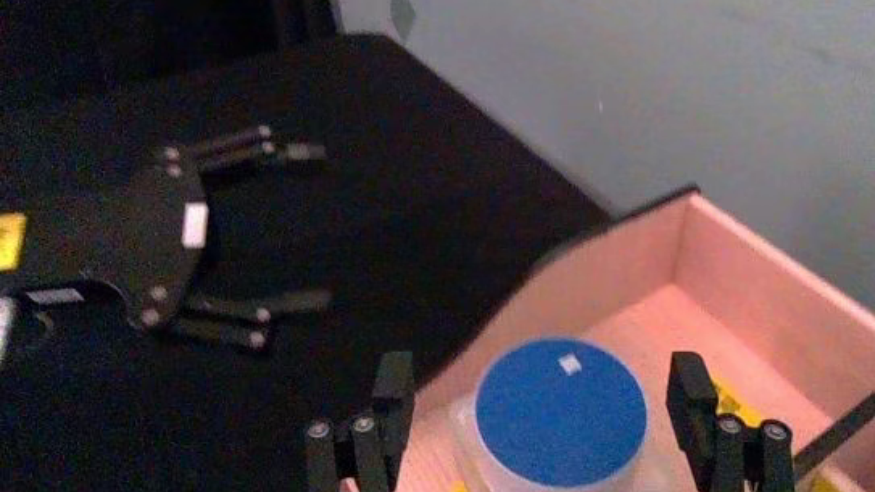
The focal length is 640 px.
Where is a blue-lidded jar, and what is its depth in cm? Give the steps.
Position in the image: (563, 415)
Opposite edges: (476, 412), (646, 412)
Size in the image = 646 - 476 = 170 px
Real size ≈ 5.2 cm
Depth = focal length · real size / size in the image = 640 · 5.2 / 170 = 19.6 cm
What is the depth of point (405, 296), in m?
0.423
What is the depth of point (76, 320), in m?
0.401
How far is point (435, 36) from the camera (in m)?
0.665
